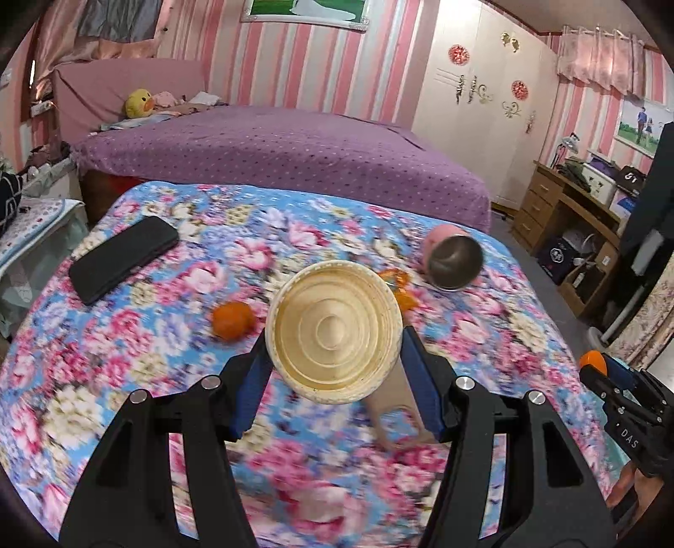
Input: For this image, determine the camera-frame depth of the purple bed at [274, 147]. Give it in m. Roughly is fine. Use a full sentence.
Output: The camera sees the purple bed at [274, 147] at a depth of 0.86 m.
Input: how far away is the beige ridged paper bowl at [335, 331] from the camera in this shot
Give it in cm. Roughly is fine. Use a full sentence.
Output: The beige ridged paper bowl at [335, 331] appears at a camera distance of 11 cm.
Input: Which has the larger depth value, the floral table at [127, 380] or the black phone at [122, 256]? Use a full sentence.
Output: Comparing the black phone at [122, 256] and the floral table at [127, 380], the more distant object is the black phone.
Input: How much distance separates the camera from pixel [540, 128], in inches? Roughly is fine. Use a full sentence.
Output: The camera is separated from pixel [540, 128] by 72 in.
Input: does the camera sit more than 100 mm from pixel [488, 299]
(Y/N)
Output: Y.
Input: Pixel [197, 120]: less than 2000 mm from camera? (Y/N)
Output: Y.
